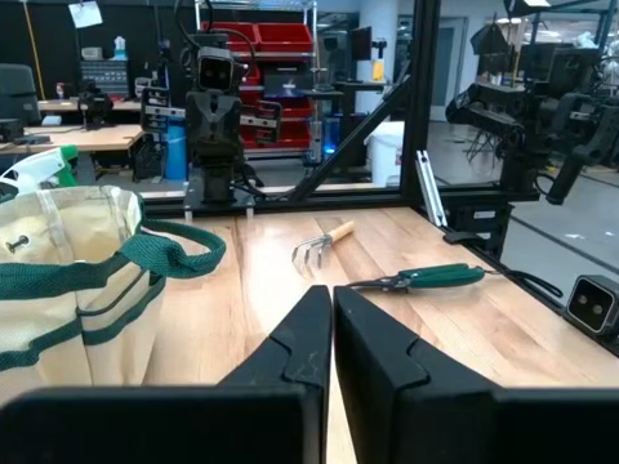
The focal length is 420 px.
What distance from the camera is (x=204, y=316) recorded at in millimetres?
441

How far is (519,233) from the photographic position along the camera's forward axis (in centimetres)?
261.6

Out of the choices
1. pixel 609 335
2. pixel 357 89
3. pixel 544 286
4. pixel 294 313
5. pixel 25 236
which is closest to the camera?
pixel 294 313

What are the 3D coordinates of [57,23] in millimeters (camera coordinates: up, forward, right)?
(1547, 3020, -1875)

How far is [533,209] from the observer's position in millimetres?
3050

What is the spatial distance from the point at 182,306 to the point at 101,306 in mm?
223

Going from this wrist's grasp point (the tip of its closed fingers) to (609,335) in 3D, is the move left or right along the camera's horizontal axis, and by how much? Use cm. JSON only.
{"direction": "right", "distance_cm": 27.8}

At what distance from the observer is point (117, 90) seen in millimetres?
3090

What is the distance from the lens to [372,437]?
0.073 meters

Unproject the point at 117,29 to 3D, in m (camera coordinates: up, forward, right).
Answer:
(1.549, 3.123, -1.463)

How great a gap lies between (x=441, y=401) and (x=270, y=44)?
10.527ft

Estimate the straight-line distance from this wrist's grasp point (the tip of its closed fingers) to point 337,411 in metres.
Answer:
0.241

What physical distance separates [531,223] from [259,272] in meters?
2.722

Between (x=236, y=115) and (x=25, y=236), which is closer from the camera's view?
(x=25, y=236)

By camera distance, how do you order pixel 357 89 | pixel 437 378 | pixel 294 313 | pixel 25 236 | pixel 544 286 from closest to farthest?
pixel 437 378
pixel 294 313
pixel 25 236
pixel 544 286
pixel 357 89

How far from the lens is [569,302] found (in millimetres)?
442

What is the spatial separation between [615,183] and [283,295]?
4.328 m

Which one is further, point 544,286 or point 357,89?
point 357,89

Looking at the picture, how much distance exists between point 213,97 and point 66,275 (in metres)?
0.374

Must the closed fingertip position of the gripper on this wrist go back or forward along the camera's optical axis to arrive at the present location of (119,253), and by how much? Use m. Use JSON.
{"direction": "forward", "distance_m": 0.130}

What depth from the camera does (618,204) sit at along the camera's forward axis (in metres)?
3.213

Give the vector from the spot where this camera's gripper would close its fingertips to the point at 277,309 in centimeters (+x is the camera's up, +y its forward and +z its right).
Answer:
(-6.5, 34.6, -4.1)

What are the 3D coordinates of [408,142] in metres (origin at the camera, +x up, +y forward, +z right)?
(0.160, 0.755, 0.176)

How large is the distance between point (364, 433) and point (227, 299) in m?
0.412

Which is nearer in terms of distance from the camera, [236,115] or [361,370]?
[361,370]

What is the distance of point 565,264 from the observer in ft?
7.251

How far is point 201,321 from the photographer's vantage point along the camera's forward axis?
0.430 m
